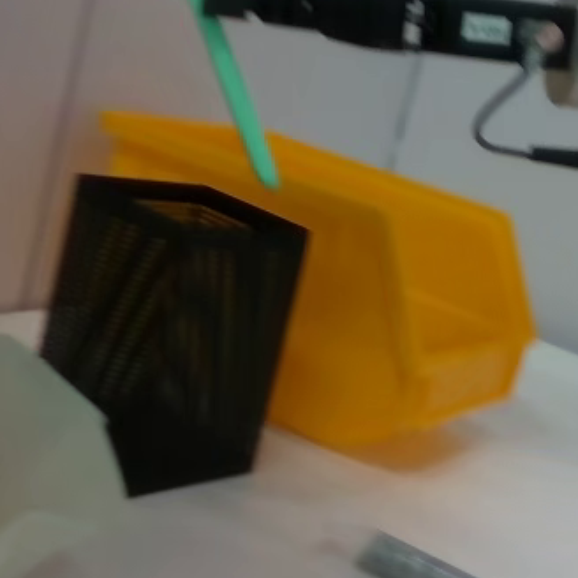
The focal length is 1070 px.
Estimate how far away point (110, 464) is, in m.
0.312
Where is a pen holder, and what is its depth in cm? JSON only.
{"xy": [178, 274], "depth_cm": 40.1}
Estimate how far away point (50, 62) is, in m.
0.568
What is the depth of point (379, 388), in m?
0.491
